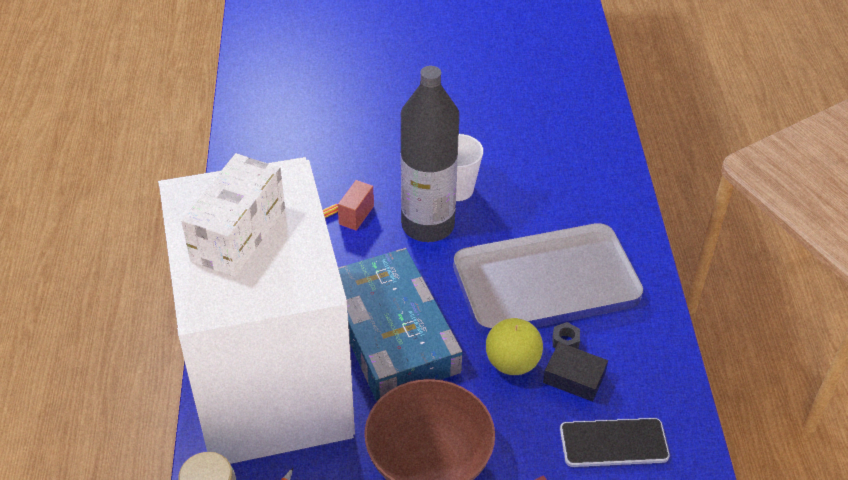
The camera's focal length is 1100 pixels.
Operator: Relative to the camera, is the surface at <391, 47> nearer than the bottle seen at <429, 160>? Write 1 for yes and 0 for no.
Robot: 0
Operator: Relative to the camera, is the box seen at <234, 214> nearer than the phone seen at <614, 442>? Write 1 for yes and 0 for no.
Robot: 1
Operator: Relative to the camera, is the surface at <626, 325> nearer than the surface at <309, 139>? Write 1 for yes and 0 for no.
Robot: 1
